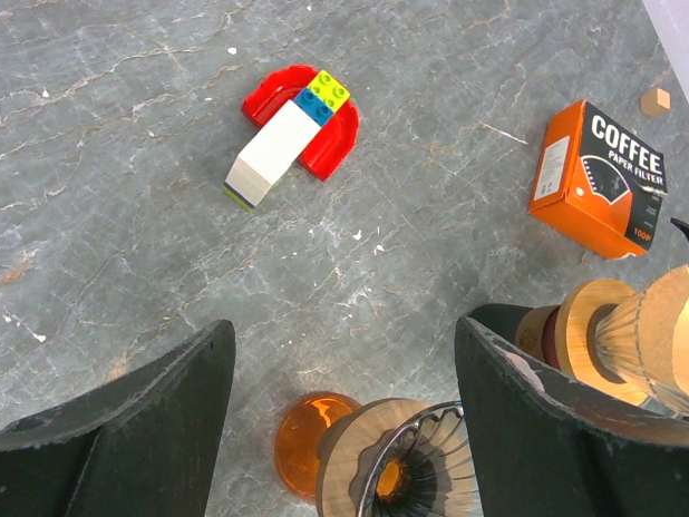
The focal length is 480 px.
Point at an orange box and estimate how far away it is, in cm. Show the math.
Position in the image: (599, 192)
Opposite edges: (542, 148), (657, 217)
Size in the image = sqrt((657 - 542)^2 + (217 - 148)^2) = 134 px
Physical size: about 15.0 cm
Depth = focal length * physical size / size in the image = 480 * 15.0 / 134 = 53.7 cm
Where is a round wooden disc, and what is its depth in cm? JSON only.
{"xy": [602, 292], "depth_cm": 36.7}
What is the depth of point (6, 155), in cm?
35.1
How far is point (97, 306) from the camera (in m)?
0.359
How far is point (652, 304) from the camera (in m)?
0.293
